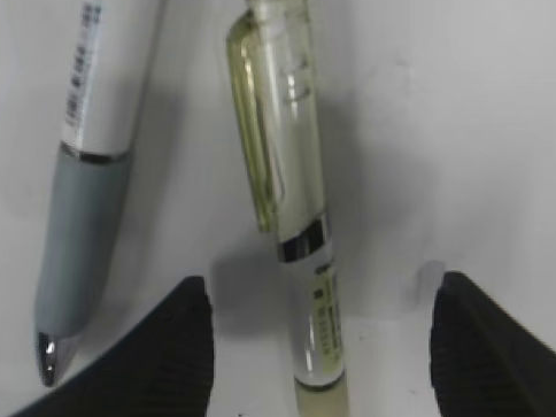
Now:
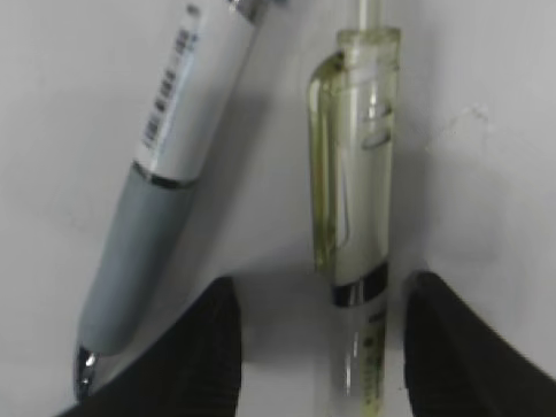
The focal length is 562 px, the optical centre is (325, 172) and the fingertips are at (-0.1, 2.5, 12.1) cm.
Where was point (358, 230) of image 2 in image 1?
[293, 184]
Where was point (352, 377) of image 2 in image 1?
[311, 334]
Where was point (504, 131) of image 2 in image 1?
[423, 75]
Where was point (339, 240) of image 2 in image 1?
[277, 196]
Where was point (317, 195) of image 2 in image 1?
[250, 158]
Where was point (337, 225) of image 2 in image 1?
[273, 183]
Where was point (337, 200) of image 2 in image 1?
[269, 159]
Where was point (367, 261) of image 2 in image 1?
[305, 213]
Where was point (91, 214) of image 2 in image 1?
[31, 202]
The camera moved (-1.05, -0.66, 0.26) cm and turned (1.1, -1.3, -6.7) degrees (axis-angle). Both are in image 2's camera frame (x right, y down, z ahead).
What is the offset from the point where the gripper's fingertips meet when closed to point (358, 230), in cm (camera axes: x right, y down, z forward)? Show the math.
In image 1: (293, 184)
Lens distortion: small
With the camera's turn undone = (293, 184) rotated by (-1.1, 1.3, 6.7) degrees = (304, 192)
Disparity in x = 304 - 358 = -54 px
Pixels from centre = 304 - 325 = -21 px
Depth = (focal length · move right - pixels from centre · move ahead) / disparity = (562 · (-1.05) - (-21) · 0.26) / (-54) = (-590.1 - (-5.46)) / (-54) = -584.64 / (-54) = 10.8 cm
Right of the camera = (x - centre x) · depth / focal length = (358 - 325) · 10.8 / 562 = 0.6 cm
Down from the camera = (y - centre y) · depth / focal length = (230 - 172) · 10.8 / 562 = 1.1 cm
Offset = (right, down, depth) - fingertips = (0.6, 1.1, 10.8) - (-0.1, 2.5, 12.1) = (0.7, -1.4, -1.3) cm
Between the fingers? no
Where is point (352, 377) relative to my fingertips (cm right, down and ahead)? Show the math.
In image 1: (311, 334)
Lens distortion: small
With the camera's turn undone = (311, 334) rotated by (-1.1, 1.3, 6.7) degrees = (304, 344)
Disparity in x = 304 - 352 = -48 px
Pixels from centre = 304 - 325 = -21 px
Depth = (focal length · move right - pixels from centre · move ahead) / disparity = (562 · (-1.05) - (-21) · 0.26) / (-48) = (-590.1 - (-5.46)) / (-48) = -584.64 / (-48) = 12.2 cm
Right of the camera = (x - centre x) · depth / focal length = (352 - 325) · 12.2 / 562 = 0.6 cm
Down from the camera = (y - centre y) · depth / focal length = (377 - 172) · 12.2 / 562 = 4.5 cm
Offset = (right, down, depth) - fingertips = (0.6, 4.5, 12.2) - (-0.1, 2.5, 12.1) = (0.7, 2.0, 0.1) cm
Between the fingers? maybe
